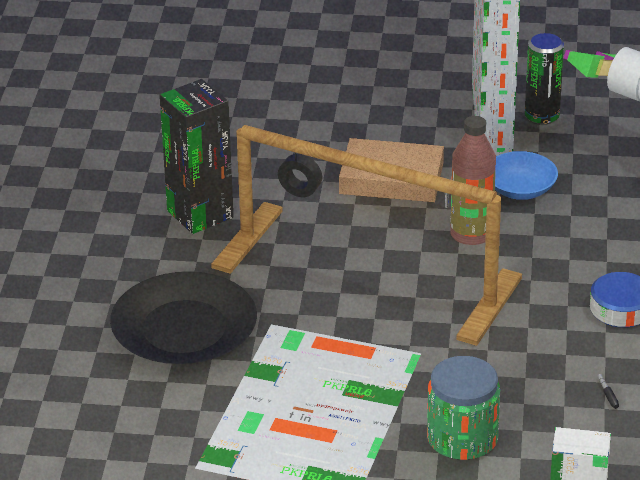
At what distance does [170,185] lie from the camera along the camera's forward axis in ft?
10.74

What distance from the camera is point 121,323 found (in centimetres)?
308.8

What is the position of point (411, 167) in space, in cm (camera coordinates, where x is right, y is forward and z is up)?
(13.3, 334.0, 10.5)

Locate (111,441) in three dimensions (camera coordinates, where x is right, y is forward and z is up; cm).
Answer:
(-26.4, 292.4, -25.6)

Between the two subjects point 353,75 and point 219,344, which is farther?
point 353,75

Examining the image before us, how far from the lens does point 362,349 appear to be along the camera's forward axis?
3.06 metres

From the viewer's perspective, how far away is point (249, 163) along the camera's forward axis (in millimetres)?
3170

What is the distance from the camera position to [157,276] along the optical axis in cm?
316.1

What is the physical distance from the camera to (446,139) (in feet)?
11.32

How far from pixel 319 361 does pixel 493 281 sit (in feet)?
0.85

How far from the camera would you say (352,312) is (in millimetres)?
3125

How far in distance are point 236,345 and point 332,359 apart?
0.421 feet

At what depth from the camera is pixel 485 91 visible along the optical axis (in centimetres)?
334.4

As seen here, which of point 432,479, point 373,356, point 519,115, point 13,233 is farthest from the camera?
point 519,115

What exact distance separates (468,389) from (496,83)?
65.1 centimetres

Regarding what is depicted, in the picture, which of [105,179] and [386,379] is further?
[105,179]

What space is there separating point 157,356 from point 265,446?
217mm
